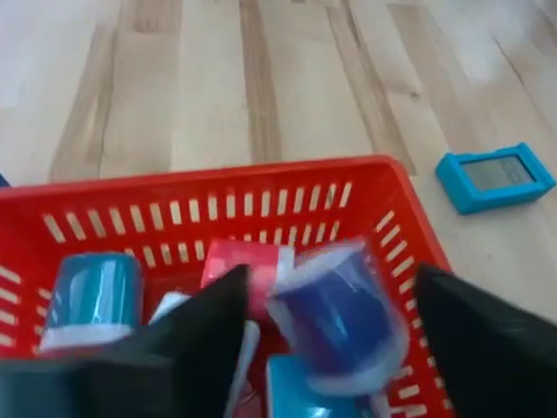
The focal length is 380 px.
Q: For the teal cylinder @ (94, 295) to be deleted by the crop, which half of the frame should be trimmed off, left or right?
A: left
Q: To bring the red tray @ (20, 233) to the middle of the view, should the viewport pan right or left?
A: left
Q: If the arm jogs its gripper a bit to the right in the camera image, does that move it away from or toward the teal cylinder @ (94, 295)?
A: away from
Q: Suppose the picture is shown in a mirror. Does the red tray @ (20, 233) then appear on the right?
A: yes
